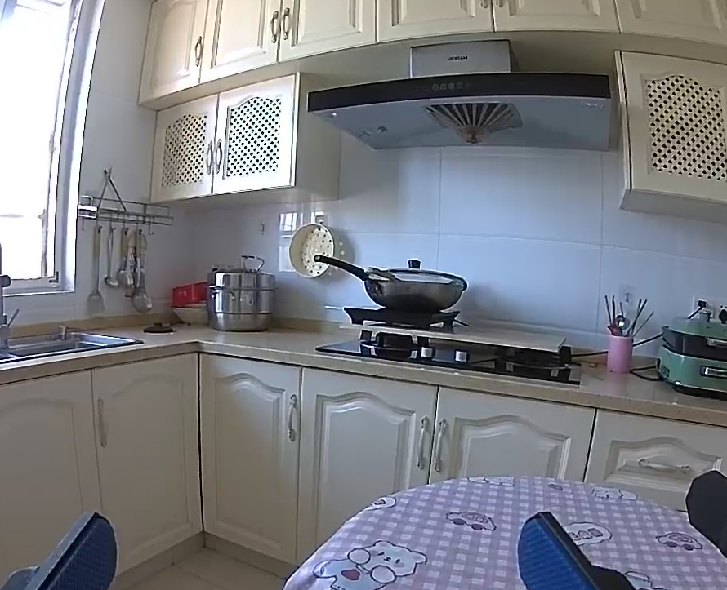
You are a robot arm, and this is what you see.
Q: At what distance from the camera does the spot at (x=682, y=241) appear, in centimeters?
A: 145.0 cm.
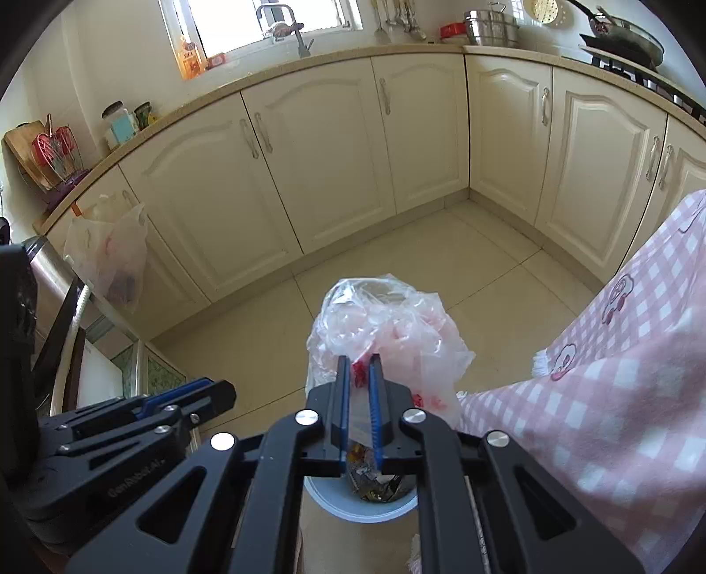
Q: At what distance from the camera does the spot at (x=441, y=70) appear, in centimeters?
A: 72.2 cm.
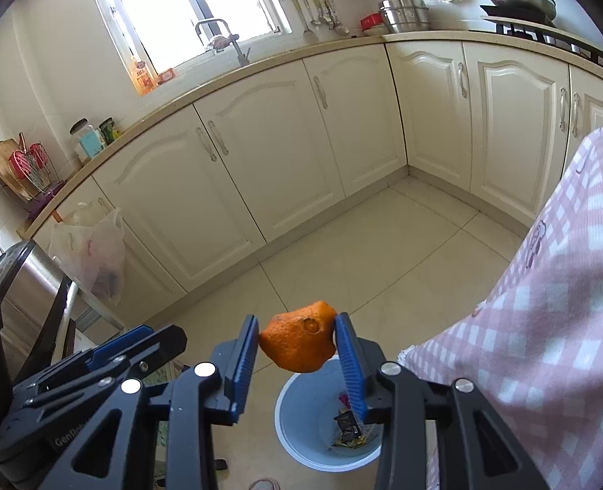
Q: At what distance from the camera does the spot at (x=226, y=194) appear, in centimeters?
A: 90.5 cm.
